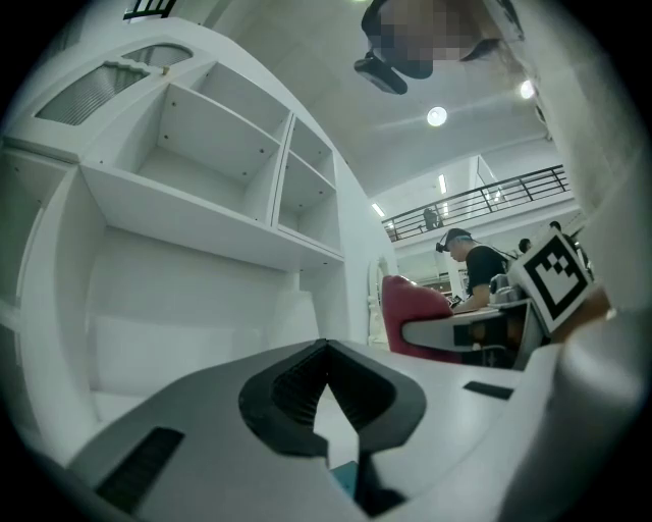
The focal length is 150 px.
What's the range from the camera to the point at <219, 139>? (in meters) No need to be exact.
About 0.36m.
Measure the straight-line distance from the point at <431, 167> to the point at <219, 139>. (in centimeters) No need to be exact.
About 576cm, straight-line.
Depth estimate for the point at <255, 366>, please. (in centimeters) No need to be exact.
Maybe 7cm.
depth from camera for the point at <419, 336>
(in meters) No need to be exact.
The camera is 0.13m from the point at <419, 336>.
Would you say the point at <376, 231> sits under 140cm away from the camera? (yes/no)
no
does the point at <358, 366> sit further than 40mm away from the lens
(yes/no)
yes
